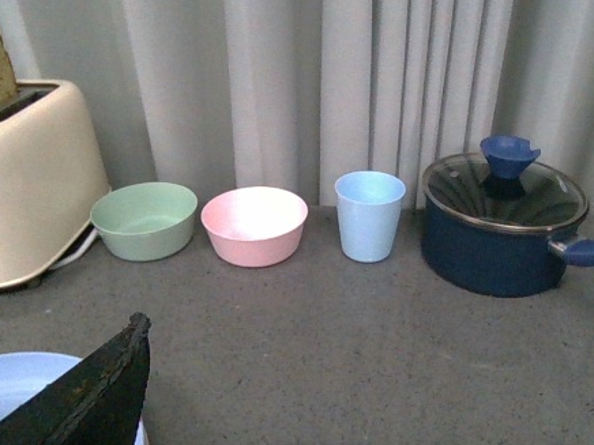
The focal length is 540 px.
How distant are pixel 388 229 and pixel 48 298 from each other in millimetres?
353

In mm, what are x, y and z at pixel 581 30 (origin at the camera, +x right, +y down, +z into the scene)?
(304, -206, 561)

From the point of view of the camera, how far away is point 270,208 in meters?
0.647

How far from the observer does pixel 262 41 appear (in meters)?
0.592

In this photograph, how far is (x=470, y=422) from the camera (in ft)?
1.333

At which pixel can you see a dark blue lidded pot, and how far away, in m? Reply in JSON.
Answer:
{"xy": [502, 227], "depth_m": 0.491}

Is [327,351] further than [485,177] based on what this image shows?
No

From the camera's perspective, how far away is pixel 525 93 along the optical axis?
0.632 metres

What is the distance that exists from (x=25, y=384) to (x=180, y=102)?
364 mm

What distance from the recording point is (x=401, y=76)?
1.972 feet

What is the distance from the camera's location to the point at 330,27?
0.586 meters

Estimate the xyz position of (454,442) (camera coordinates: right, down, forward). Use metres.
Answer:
(0.115, 0.162, 0.391)

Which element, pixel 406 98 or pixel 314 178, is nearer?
pixel 406 98

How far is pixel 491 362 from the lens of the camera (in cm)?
46.2

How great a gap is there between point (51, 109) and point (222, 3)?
0.216m

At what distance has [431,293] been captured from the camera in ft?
1.790

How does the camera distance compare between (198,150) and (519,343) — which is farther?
(198,150)

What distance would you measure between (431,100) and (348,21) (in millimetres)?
131
